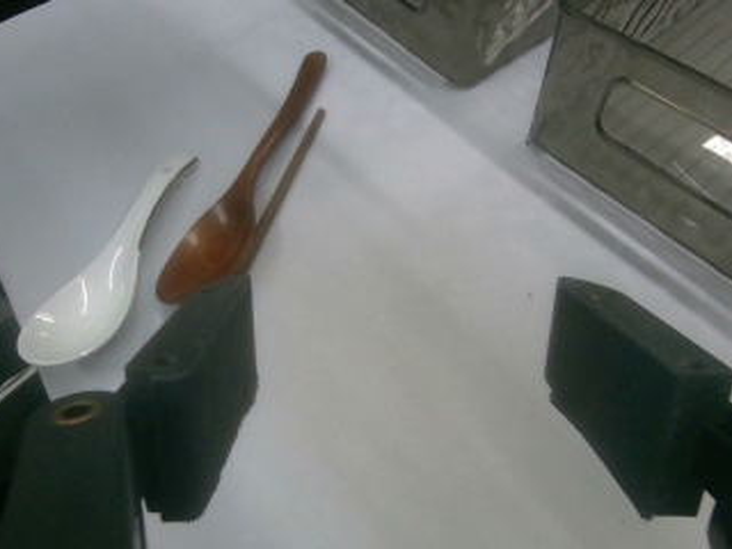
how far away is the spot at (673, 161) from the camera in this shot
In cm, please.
24.2 cm.
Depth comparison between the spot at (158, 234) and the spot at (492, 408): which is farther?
The spot at (158, 234).
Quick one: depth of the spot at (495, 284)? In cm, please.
22.5 cm.
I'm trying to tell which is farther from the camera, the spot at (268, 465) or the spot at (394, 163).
The spot at (394, 163).
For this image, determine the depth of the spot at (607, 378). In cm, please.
8.3 cm.
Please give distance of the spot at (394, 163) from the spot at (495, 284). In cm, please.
8.6 cm.
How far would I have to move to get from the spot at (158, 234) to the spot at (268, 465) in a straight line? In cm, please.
13.3 cm.
